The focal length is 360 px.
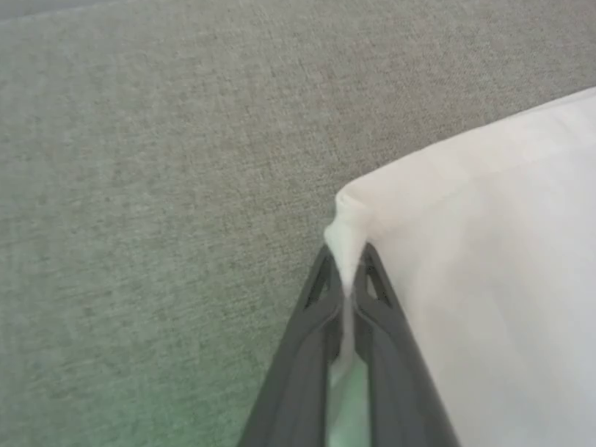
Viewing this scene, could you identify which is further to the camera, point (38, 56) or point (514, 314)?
point (38, 56)

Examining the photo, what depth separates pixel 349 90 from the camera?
0.13 m

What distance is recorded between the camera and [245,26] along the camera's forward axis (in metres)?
0.14

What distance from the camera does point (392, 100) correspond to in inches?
5.12

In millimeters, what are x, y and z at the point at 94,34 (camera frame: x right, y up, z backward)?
(-73, 68, -137)

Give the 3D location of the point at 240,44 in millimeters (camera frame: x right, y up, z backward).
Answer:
(-21, 67, -135)

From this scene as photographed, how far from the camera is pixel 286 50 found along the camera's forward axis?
0.442 ft

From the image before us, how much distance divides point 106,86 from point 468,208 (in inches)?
5.05

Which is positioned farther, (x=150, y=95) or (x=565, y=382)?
(x=150, y=95)

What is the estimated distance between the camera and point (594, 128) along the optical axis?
12.1 cm

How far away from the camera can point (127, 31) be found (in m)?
0.14

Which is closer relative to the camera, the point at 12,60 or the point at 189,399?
the point at 189,399

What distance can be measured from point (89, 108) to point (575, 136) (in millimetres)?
173

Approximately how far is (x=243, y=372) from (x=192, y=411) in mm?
16

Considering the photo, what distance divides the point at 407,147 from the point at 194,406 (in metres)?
0.10

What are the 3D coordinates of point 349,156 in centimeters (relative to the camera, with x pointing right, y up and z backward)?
(1.8, 2.3, -12.4)

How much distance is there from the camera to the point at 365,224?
4.33 inches

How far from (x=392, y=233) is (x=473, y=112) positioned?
0.06 meters

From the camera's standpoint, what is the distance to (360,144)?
0.413 feet

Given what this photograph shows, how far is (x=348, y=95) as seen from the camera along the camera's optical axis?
131mm
